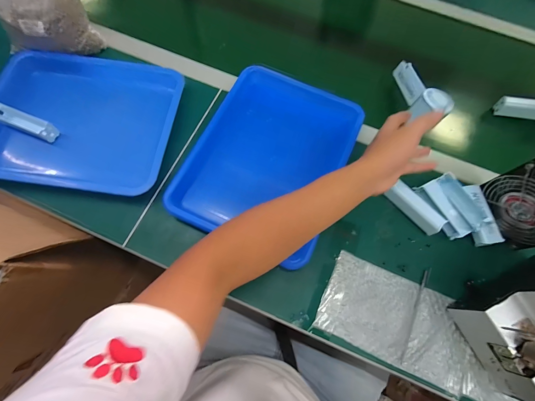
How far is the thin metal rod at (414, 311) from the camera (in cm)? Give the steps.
Opposite edges: (429, 268), (401, 363)
True span ≈ 15.1 cm
Apparent span = √((429 − 401)² + (363 − 268)²) = 99 px
Focal length ≈ 260 px
Depth = focal length × true span / apparent span = 260 × 15.1 / 99 = 39.7 cm
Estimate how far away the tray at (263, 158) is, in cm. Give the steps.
Opposite edges: (301, 82), (205, 231)
True span ≈ 31.4 cm
Apparent span = √((301 − 205)² + (231 − 82)²) = 177 px
Depth = focal length × true span / apparent span = 260 × 31.4 / 177 = 46.1 cm
